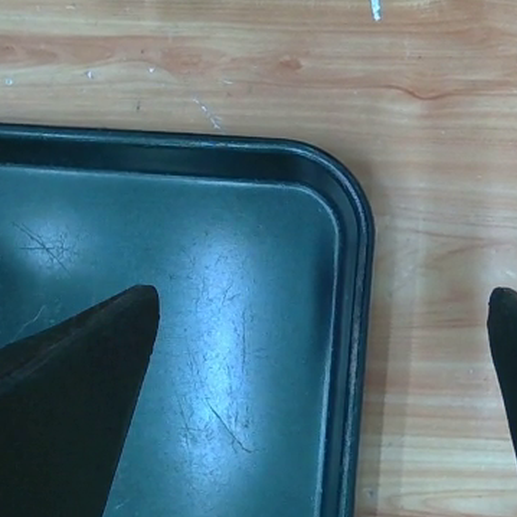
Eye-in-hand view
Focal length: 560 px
[INFO] the black tray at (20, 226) forward separation from the jaw tips along the tool axis (centimeters): 8.3
